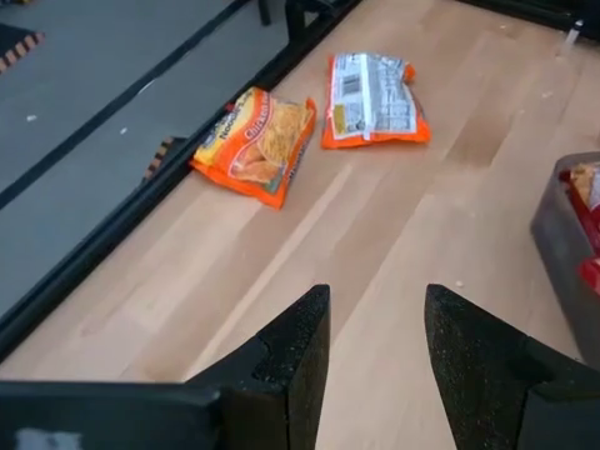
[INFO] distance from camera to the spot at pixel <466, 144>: 17.9 in
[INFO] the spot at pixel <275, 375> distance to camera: 2.4 in
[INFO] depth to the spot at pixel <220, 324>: 14.6 in
